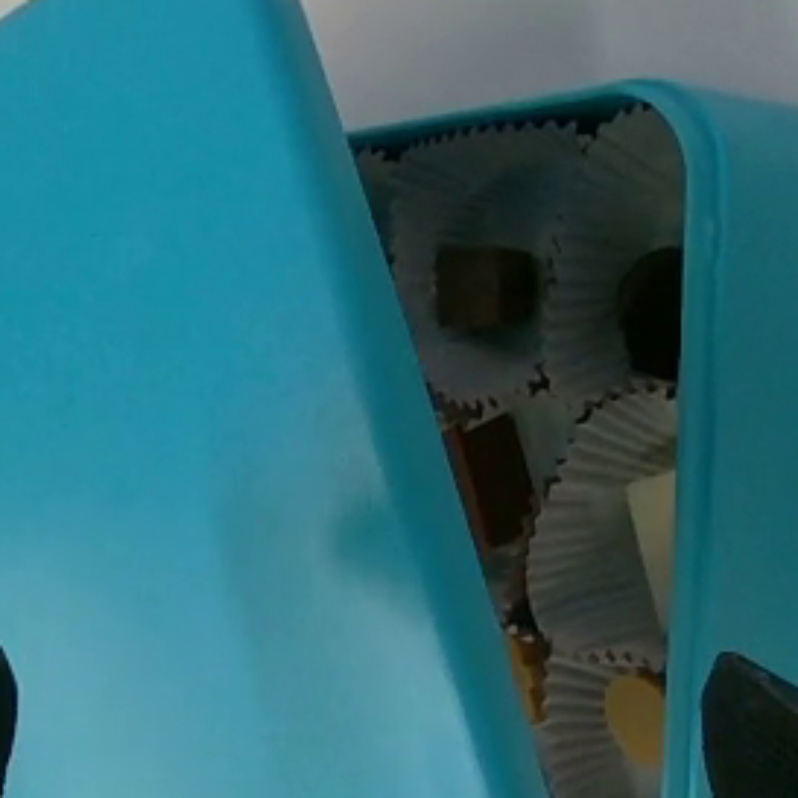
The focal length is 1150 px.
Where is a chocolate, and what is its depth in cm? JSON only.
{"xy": [483, 285], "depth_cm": 29.7}
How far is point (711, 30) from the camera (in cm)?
25.9
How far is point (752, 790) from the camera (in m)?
0.132
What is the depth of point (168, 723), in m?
0.199
